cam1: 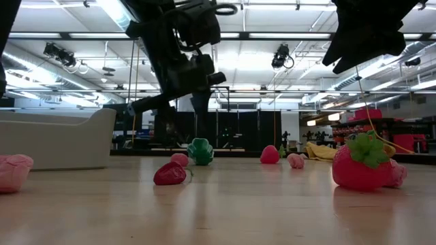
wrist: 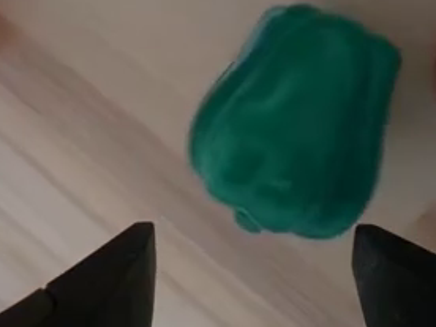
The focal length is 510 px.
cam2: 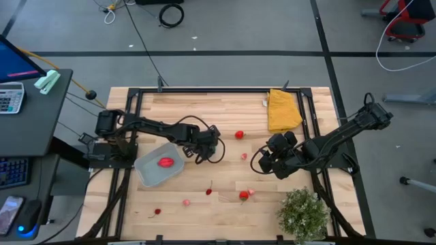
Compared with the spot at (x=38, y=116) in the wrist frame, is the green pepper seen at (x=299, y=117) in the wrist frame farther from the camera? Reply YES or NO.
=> NO
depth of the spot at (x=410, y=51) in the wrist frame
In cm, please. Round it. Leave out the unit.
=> 13
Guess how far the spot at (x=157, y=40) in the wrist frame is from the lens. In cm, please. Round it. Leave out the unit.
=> 16
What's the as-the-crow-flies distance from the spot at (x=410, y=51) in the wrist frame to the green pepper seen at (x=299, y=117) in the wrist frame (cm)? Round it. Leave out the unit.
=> 4
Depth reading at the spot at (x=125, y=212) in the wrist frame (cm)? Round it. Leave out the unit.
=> 19
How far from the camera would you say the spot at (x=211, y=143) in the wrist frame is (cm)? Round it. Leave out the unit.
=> 11
